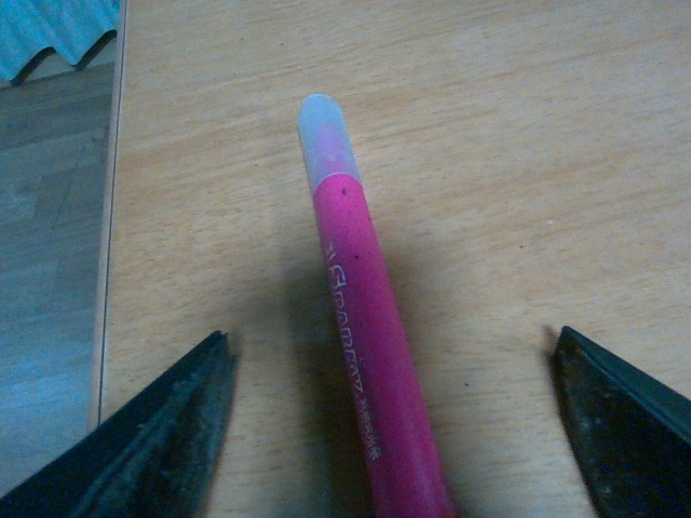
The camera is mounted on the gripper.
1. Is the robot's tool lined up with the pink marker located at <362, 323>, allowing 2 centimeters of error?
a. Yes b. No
a
